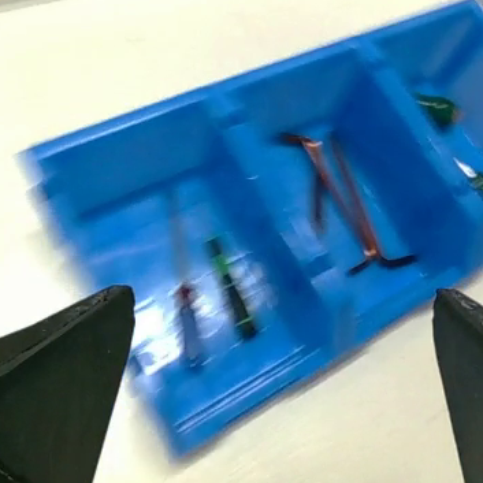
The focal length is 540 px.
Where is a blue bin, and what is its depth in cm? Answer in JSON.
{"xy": [205, 152], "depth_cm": 47.4}
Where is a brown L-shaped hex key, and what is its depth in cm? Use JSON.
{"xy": [355, 214], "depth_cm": 54.4}
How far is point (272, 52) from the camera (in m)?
0.597
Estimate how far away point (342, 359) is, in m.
0.495
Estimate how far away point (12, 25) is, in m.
0.526
